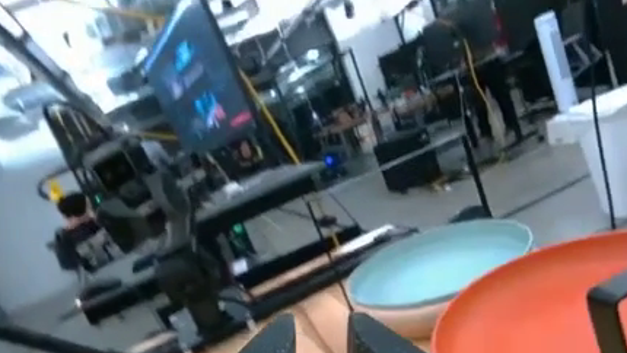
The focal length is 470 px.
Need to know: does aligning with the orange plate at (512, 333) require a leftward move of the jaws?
no
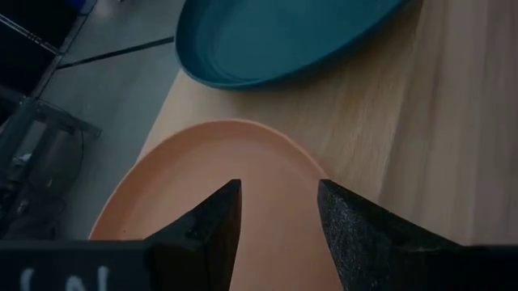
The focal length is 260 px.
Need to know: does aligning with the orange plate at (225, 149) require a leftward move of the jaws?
yes
